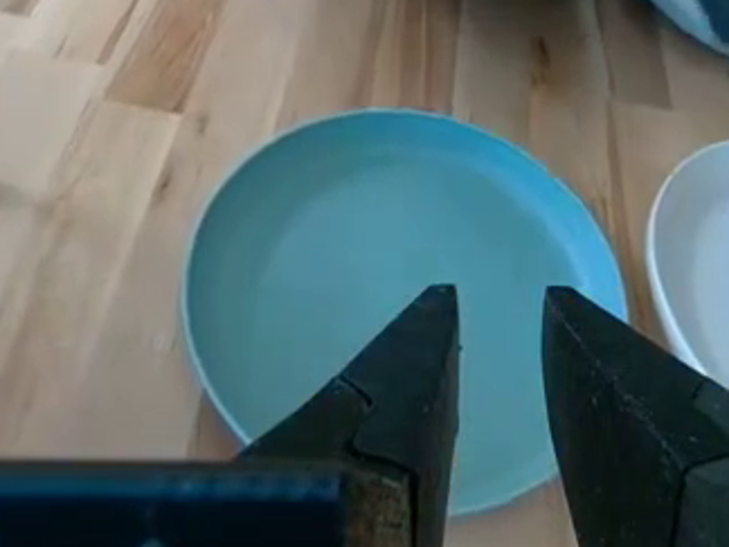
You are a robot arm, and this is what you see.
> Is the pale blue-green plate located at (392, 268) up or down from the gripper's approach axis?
It's down.
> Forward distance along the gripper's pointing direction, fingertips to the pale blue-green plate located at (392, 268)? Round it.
Roughly 20 cm.
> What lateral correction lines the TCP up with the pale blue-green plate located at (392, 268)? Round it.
Probably 3 cm left.
